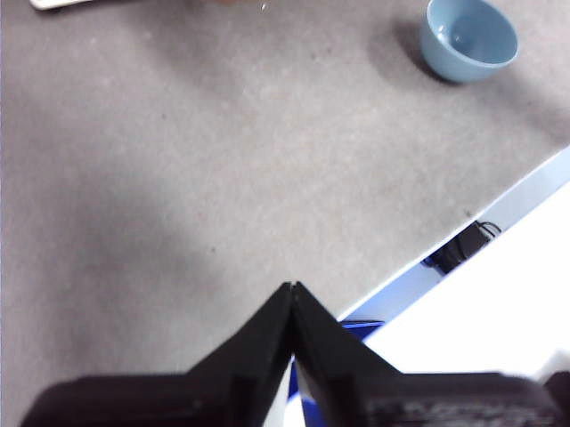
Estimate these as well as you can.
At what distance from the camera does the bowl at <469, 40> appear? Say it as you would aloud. twenty inches
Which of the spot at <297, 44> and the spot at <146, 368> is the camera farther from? the spot at <297, 44>
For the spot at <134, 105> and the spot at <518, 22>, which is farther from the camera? the spot at <518, 22>
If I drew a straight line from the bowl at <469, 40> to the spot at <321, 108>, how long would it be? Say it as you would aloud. nine inches
